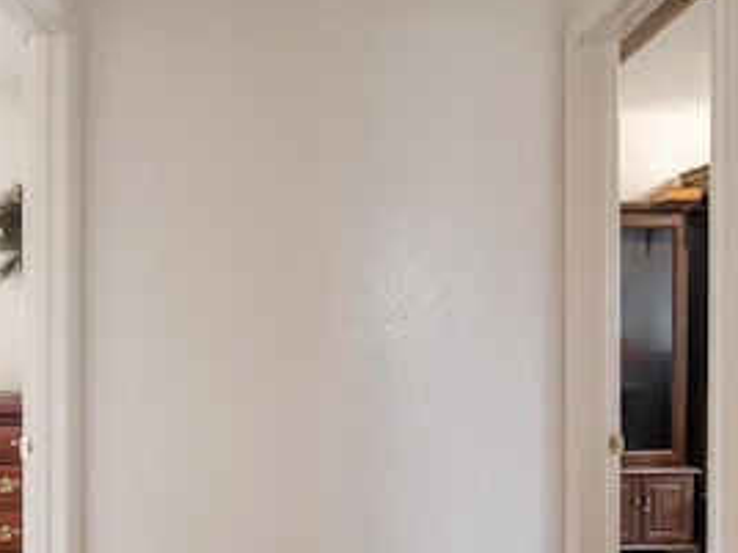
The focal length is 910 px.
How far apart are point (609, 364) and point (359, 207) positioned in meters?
0.84

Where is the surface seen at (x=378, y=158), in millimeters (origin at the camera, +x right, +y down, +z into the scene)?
(25, -337, 2674)

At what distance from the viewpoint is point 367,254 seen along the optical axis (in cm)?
265

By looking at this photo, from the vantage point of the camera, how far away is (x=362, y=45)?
2.70m

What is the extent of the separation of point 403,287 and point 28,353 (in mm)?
1059

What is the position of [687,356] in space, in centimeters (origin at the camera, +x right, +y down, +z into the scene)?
(169, 44, 488)

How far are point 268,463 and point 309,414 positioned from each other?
187mm

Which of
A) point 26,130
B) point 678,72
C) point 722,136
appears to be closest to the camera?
point 722,136

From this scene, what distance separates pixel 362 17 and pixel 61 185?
0.98 m

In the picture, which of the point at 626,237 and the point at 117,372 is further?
the point at 626,237

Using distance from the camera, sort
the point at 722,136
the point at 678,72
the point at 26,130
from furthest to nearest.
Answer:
the point at 678,72 > the point at 26,130 > the point at 722,136

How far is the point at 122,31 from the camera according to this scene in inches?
105

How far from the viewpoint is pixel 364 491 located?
2599mm

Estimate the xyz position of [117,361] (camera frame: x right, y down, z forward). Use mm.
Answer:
(-726, 249, 2578)

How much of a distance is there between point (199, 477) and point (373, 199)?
948mm

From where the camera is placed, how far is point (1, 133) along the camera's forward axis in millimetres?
5041

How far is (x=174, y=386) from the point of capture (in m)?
2.59

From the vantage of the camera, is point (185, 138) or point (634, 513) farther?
point (634, 513)

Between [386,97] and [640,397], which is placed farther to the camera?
[640,397]

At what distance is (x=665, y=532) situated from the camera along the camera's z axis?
4.77 metres

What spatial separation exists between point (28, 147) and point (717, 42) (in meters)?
1.72

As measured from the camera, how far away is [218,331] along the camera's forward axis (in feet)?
8.54

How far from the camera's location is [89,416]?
101 inches
